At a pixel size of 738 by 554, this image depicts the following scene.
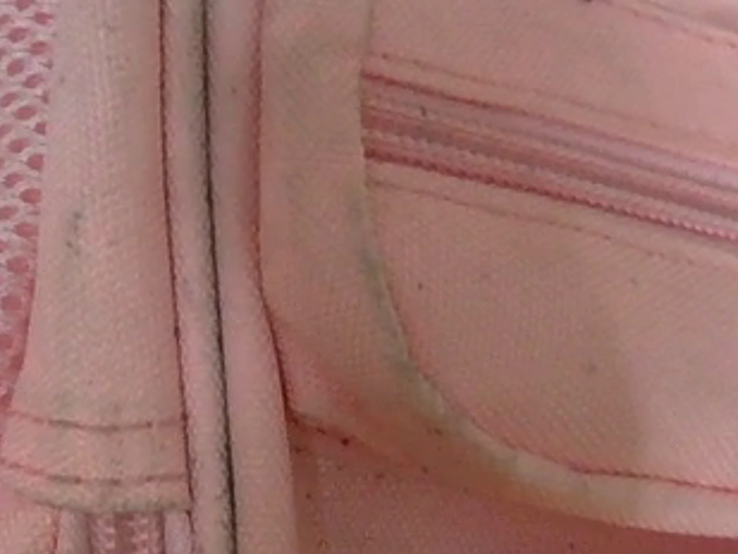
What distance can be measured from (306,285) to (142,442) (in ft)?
0.074

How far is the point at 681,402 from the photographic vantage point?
10.7 centimetres

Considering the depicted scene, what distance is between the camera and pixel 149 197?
8.6 cm

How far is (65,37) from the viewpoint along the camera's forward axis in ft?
0.291

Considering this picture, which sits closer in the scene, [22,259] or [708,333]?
[22,259]

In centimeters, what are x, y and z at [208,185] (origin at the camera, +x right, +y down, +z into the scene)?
(-1.6, -0.9, 9.2)

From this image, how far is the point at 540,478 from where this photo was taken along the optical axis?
0.099 m

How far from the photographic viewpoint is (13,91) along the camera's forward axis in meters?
0.098

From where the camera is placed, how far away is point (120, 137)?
8.7 cm

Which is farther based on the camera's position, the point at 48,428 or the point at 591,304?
the point at 591,304

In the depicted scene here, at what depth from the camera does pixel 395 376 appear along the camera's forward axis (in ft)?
0.308

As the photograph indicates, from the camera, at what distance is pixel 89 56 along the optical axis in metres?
0.088

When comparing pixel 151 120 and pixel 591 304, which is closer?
pixel 151 120

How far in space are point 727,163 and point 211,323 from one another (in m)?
0.067

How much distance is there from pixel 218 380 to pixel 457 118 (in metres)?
0.042

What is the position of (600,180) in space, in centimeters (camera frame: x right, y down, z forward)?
(2.6, -1.1, 11.3)

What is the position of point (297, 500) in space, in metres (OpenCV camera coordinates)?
(-0.007, 0.022, 0.094)

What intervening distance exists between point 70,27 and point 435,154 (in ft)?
0.134

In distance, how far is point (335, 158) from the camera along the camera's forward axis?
0.097 meters
